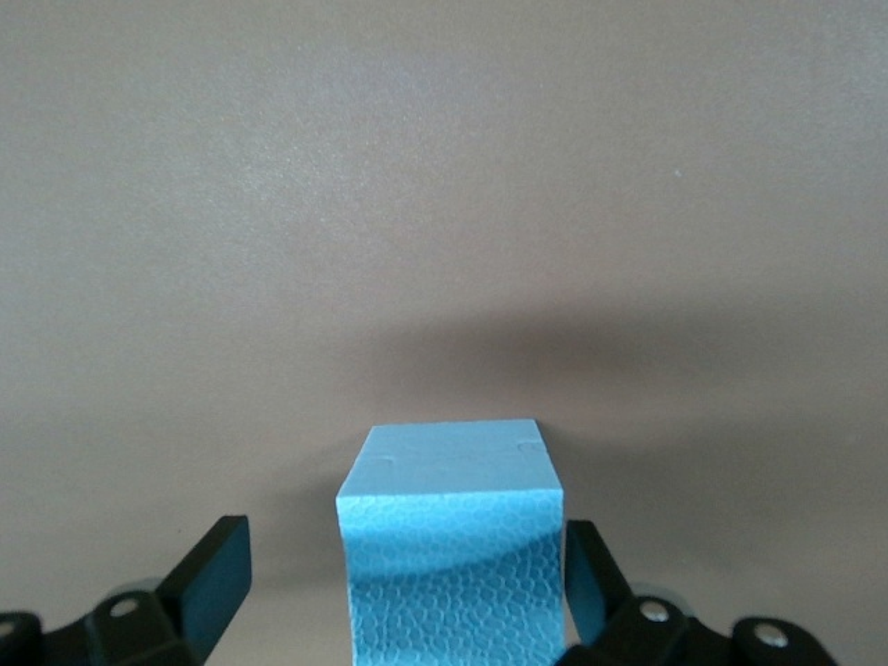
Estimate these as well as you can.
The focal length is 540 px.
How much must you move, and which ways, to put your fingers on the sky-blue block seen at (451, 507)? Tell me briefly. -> The fingertips need to go 1.2 centimeters to the right, 2.1 centimeters up and 2.9 centimeters back.
